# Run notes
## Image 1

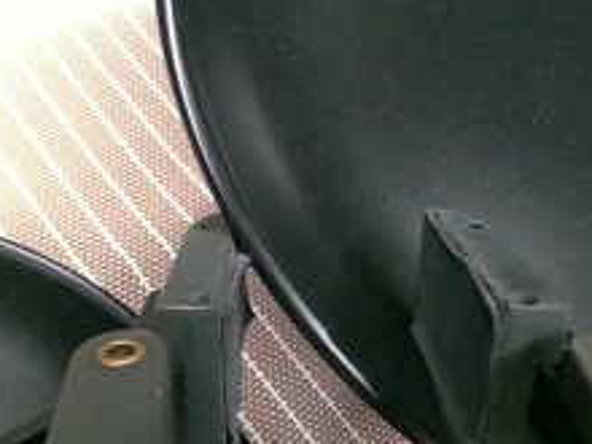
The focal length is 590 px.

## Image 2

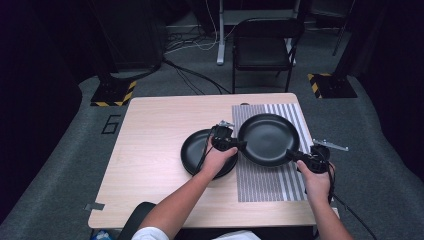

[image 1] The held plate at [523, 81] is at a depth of 6.4in.
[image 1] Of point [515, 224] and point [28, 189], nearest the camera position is point [515, 224].
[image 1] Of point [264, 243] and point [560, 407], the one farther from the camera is point [264, 243].
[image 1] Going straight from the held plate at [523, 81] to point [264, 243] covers 4.2in.
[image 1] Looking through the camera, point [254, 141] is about 4.0in away.
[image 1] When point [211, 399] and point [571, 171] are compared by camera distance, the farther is point [571, 171].
